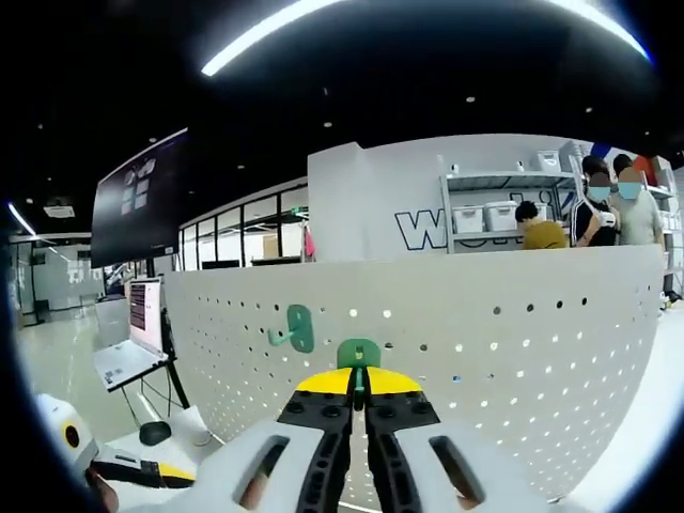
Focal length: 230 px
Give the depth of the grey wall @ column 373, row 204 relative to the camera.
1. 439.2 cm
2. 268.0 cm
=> 2.
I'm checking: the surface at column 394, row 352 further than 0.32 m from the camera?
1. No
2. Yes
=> 1.
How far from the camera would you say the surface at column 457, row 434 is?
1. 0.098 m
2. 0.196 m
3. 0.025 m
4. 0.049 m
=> 4.
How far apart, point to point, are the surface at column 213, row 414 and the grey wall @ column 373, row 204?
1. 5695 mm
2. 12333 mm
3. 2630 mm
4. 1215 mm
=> 3.
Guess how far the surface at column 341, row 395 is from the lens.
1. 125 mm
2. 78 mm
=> 2.
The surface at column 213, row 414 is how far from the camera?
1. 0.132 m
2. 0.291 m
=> 2.
